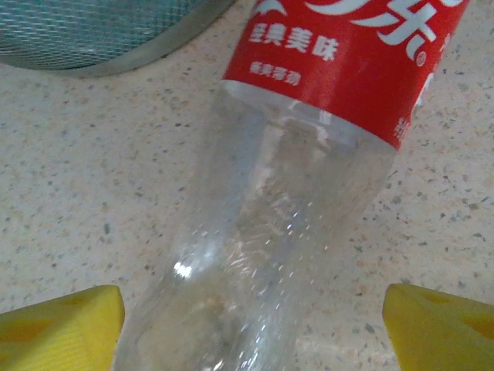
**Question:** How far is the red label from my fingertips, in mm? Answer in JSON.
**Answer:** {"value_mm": 72}

